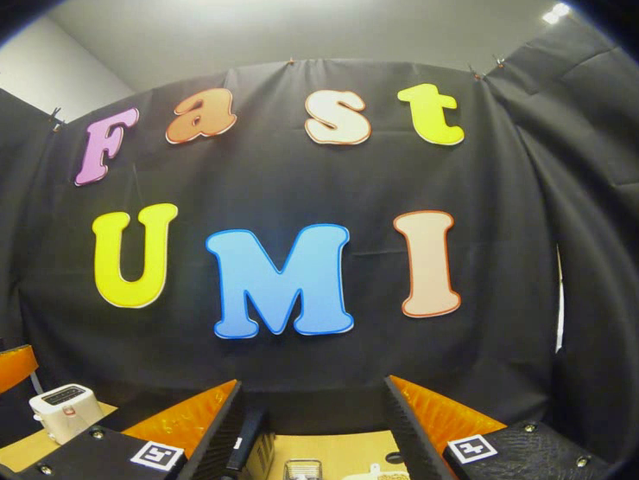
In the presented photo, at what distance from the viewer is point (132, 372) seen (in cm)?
55.6

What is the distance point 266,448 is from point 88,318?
65.4cm

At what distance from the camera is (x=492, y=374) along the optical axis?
553mm

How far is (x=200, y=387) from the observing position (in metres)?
0.562

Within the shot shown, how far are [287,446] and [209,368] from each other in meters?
0.307

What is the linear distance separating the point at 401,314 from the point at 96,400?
90.2cm

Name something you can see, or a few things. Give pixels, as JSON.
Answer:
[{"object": "white toaster", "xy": [64, 411]}]

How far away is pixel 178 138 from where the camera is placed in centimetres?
67.4

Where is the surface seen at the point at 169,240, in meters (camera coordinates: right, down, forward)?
(-0.379, -0.006, 0.626)

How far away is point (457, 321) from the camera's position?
23.87 inches

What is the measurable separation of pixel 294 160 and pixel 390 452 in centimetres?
84.8

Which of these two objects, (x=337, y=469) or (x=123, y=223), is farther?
(x=123, y=223)

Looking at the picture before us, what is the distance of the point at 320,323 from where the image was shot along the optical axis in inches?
24.00

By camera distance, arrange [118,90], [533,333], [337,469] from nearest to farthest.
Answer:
[337,469], [533,333], [118,90]

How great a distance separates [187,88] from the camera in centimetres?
72.0

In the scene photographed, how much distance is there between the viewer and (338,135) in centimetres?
68.7

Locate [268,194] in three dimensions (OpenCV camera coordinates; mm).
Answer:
(-121, -128, 653)

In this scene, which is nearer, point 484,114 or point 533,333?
point 533,333
